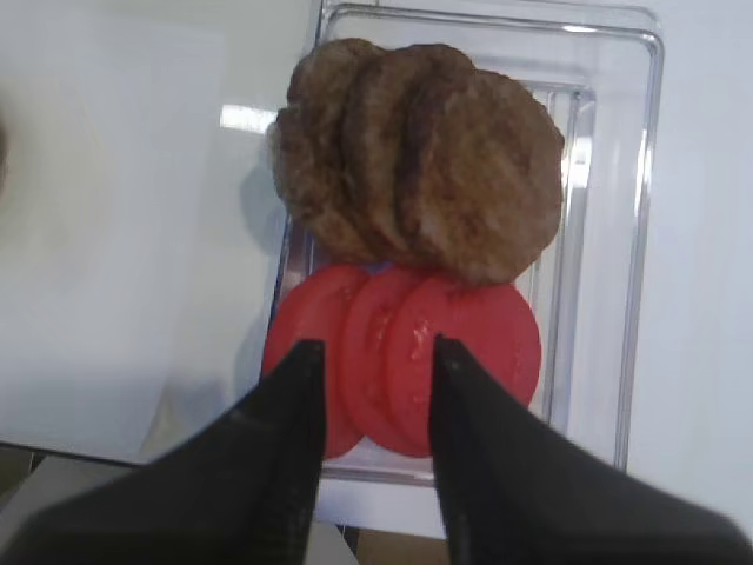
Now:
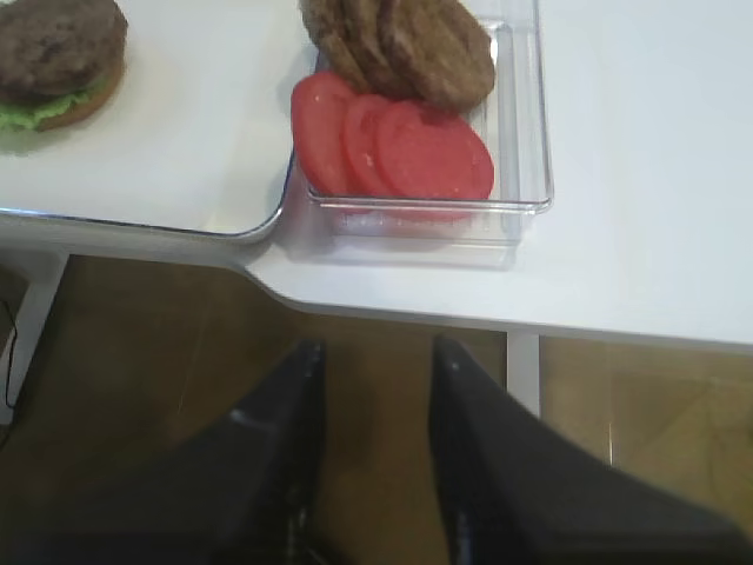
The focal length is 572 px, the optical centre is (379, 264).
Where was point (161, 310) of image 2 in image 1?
hidden
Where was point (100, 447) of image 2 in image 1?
hidden
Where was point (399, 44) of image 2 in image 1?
[427, 237]
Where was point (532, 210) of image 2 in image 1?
hidden
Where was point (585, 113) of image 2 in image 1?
[677, 248]
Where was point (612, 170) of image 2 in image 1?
[696, 343]
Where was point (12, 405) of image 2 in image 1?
out of view
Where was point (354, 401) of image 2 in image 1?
hidden
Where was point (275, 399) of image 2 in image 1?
on the gripper
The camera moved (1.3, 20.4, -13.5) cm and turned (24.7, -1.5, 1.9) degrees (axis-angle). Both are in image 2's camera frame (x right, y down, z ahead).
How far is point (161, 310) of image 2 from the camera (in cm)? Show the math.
In image 1: hidden, so can't triangulate
Depth by eye ≈ 117.6 cm
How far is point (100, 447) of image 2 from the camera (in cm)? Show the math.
In image 1: hidden, so can't triangulate
Depth by eye ≈ 105.6 cm
